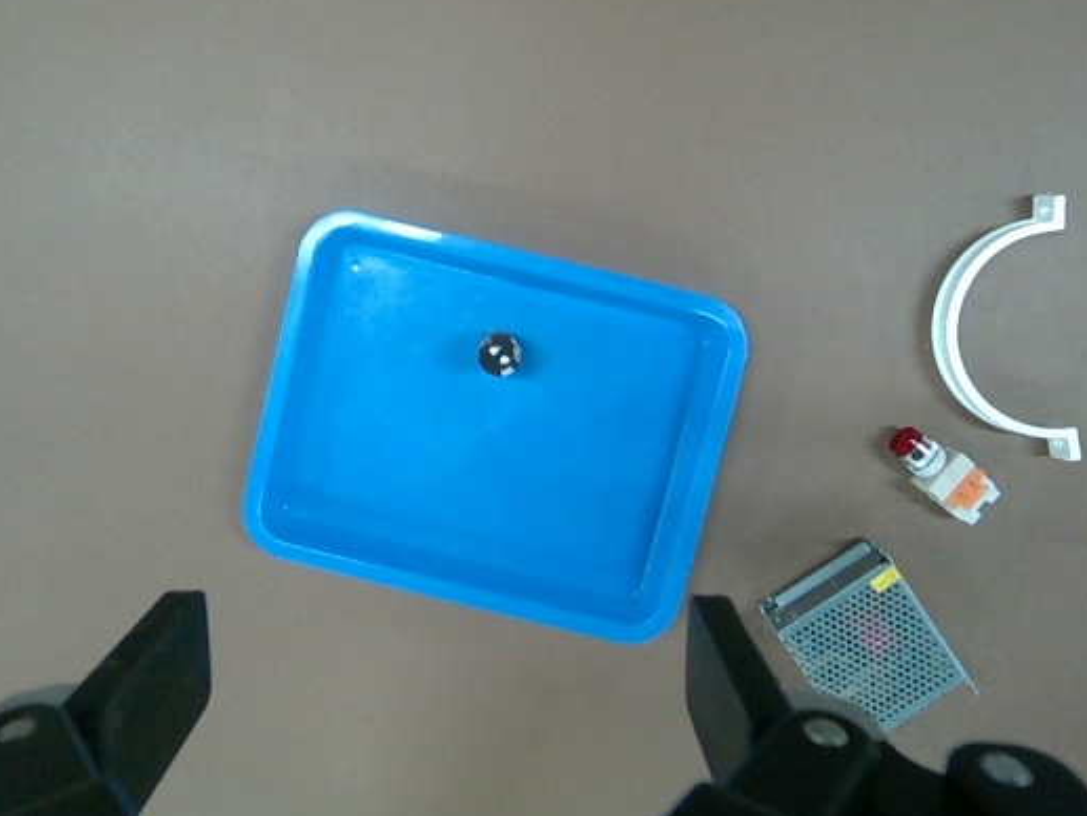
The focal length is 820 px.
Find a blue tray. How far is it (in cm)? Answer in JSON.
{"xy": [345, 514], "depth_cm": 62.8}
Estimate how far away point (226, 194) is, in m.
0.614
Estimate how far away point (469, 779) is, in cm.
64.0
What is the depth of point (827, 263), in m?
0.612
